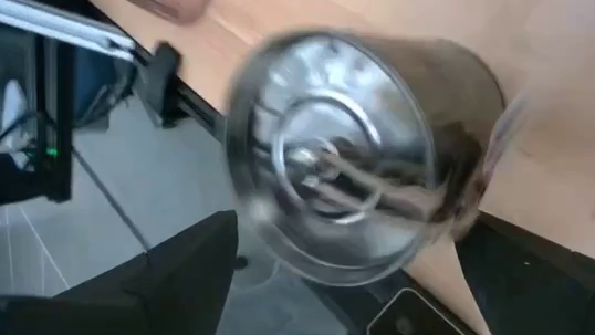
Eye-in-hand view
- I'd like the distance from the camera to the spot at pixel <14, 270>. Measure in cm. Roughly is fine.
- ~488 centimetres.
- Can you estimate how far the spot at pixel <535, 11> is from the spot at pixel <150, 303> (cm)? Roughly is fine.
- ~16 centimetres.
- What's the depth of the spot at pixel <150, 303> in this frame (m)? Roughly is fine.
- ~0.06 metres.
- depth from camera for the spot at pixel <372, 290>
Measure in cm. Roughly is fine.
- ~18 centimetres.
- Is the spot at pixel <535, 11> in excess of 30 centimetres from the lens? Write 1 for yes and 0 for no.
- 0
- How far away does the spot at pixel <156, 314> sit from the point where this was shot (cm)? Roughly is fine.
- ~6 centimetres.
